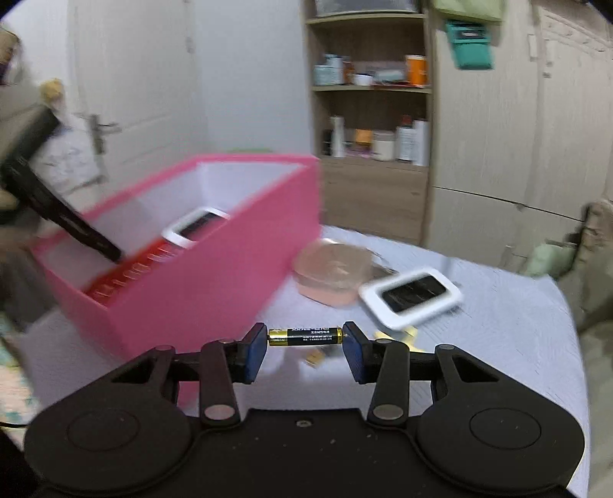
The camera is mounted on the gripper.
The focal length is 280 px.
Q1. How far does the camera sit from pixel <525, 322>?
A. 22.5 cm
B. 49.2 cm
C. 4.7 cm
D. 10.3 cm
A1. A

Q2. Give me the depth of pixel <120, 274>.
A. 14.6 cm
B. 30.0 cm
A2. B

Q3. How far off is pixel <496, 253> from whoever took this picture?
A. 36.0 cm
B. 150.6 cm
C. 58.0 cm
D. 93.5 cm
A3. D

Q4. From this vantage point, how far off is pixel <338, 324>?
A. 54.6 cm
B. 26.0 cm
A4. B

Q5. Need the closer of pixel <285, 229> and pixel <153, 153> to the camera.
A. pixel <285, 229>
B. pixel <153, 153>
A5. A

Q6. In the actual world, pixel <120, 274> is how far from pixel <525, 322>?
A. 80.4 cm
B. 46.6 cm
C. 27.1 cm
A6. B

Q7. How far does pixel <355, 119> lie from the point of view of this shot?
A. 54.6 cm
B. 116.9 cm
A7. B

